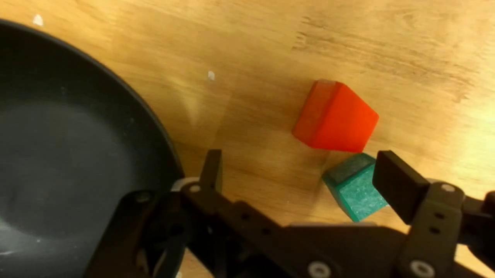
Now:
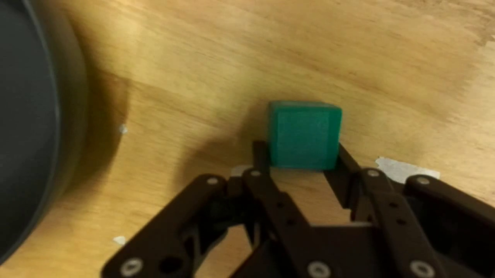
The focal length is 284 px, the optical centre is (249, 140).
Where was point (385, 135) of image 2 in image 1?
hidden
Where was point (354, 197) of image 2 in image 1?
on the gripper
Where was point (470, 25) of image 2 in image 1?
[448, 89]
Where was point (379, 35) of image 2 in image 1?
[383, 99]
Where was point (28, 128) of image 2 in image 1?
[102, 189]
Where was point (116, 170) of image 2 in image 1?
hidden
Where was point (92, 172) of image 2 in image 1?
hidden
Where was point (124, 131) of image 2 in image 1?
hidden
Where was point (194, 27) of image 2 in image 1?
[240, 100]
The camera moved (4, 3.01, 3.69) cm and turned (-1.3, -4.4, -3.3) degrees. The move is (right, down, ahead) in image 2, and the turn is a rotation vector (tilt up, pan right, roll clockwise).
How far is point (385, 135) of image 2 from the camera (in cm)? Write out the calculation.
Same point in image 1: hidden, so can't triangulate
Depth ≈ 16.9 cm
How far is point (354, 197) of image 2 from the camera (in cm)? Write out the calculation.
Same point in image 1: it moves with the camera, so can't triangulate
Depth ≈ 13.3 cm
